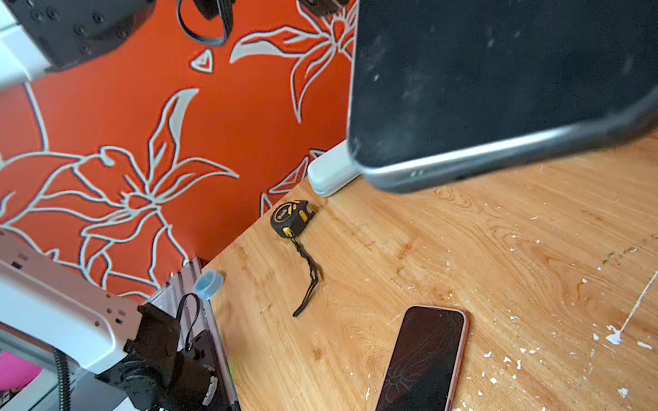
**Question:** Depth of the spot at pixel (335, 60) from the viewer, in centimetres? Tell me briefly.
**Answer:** I'd say 77.7 centimeters.

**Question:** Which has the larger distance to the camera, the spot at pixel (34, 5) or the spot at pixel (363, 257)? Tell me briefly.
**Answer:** The farther one is the spot at pixel (363, 257).

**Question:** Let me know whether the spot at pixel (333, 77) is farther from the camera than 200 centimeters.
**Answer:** no

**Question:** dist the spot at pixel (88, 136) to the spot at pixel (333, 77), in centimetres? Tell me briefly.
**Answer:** Looks like 44.8 centimeters.

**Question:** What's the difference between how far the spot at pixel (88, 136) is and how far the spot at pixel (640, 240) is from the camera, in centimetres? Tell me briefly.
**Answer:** That's about 30.7 centimeters.

